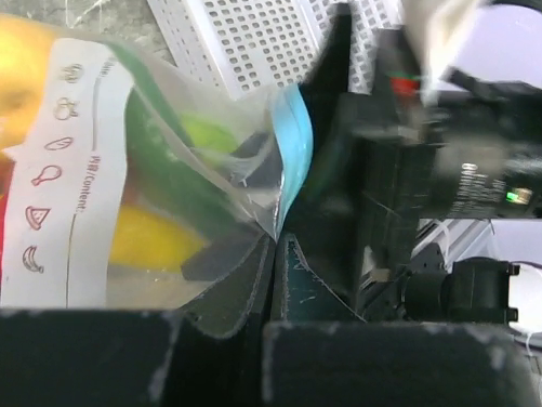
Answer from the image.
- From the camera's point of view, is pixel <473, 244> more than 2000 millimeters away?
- no
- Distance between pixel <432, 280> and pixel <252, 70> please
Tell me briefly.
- Looks like 324 millimeters.
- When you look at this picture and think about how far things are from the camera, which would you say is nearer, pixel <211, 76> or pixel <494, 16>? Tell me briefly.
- Closer: pixel <211, 76>
